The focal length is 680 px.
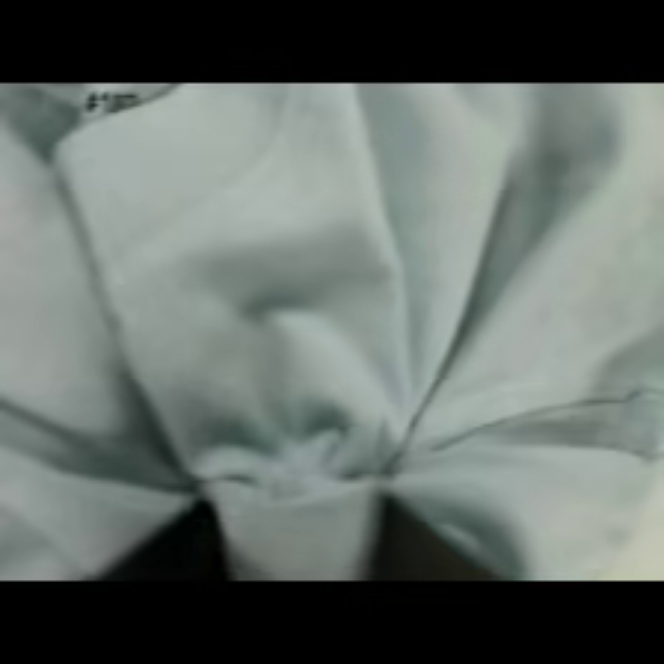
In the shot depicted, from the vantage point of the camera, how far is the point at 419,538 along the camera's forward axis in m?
0.152

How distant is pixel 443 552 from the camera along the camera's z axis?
0.471 feet
